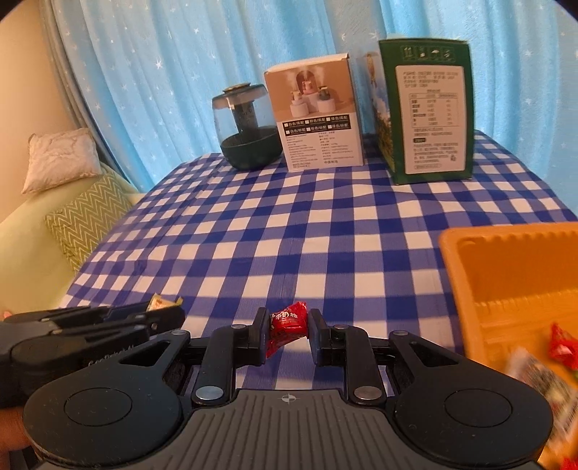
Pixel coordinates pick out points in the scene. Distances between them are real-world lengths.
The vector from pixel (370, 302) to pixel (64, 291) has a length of 1343 mm.
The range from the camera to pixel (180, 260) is 343 mm.
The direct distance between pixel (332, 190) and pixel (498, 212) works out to 237 mm.
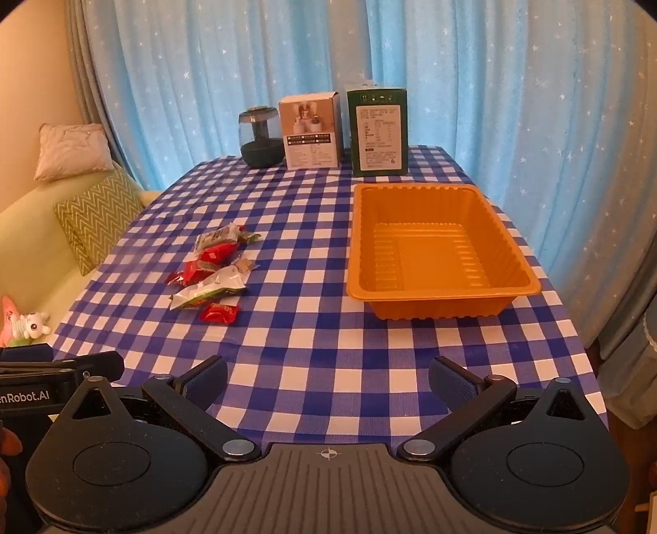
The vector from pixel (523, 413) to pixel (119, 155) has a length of 1873 mm.
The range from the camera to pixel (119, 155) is 1339 mm.
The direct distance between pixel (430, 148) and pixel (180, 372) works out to 862 mm.
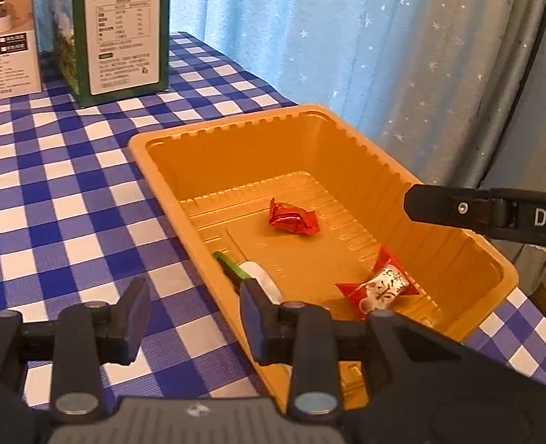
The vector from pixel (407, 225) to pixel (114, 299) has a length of 254 mm.
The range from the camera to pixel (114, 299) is 284 mm.
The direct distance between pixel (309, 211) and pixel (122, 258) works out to 183 mm.
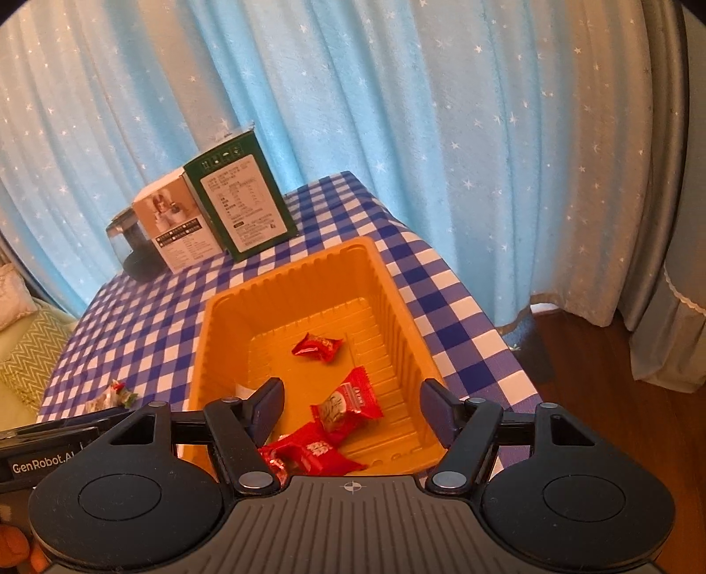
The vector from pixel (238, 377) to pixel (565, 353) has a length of 1167 mm.
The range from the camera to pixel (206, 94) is 595 mm.
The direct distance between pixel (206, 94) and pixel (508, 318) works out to 1168 mm.
